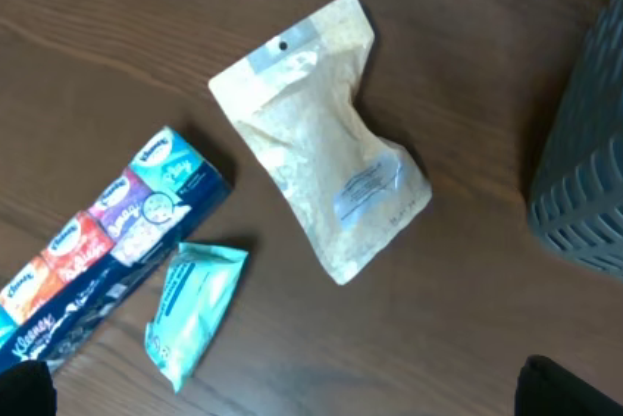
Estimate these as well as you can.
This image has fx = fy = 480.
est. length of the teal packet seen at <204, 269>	0.115m
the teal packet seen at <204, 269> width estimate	0.051m
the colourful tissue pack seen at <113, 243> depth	0.403m
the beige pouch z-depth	0.399m
